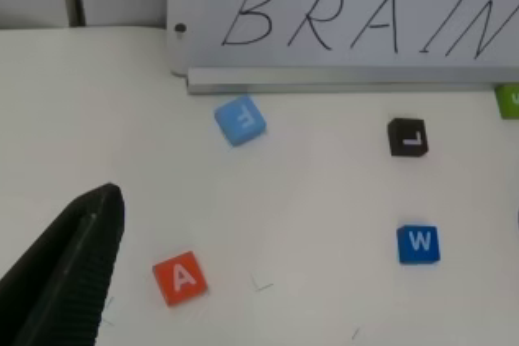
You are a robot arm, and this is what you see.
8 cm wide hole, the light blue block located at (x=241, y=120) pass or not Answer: yes
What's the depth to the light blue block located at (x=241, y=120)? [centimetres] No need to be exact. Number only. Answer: 42
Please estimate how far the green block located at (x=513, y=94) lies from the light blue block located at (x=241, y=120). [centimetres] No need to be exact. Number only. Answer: 27
